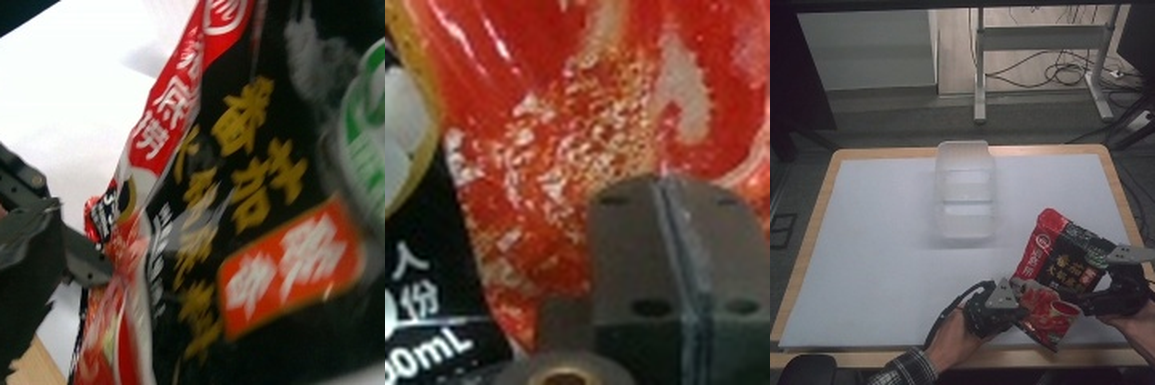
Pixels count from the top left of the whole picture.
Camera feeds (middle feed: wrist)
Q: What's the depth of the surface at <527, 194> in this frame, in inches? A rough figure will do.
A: 5 in
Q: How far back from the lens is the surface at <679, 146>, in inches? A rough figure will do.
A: 5 in
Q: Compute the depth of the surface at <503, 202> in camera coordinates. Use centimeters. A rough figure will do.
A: 12 cm
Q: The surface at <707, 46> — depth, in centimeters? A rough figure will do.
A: 13 cm
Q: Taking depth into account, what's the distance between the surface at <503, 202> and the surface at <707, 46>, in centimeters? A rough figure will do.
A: 4 cm
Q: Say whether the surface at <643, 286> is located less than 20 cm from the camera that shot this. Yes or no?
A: yes
